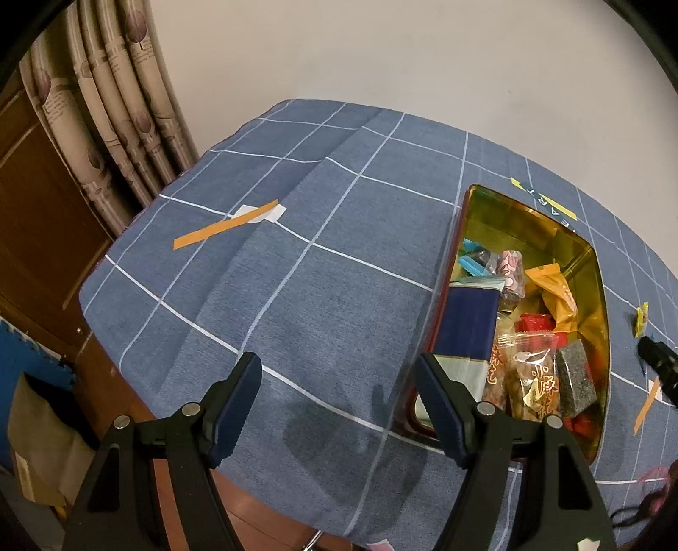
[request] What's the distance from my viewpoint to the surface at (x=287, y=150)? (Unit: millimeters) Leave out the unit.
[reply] 347
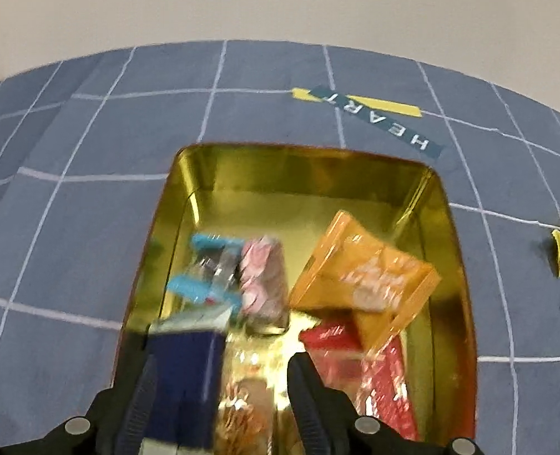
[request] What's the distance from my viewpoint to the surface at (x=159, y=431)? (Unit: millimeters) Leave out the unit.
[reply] 134
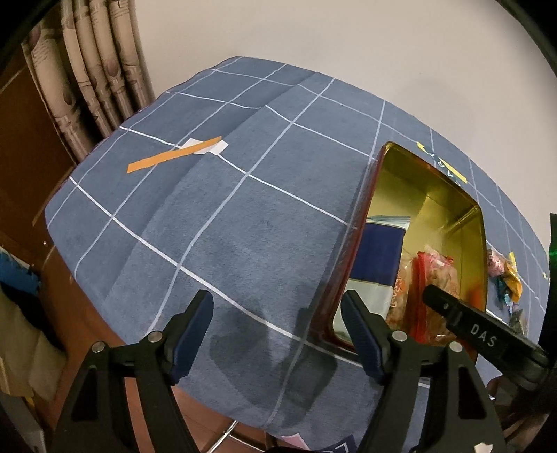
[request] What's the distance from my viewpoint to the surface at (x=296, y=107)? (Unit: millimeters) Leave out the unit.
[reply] 303
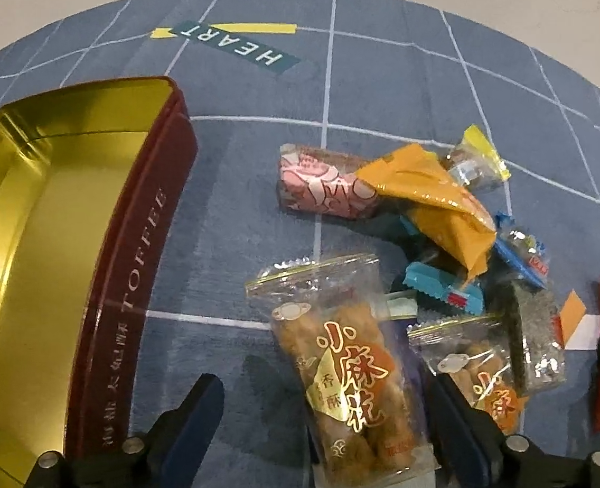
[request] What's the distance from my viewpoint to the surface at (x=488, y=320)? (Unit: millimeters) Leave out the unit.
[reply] 133
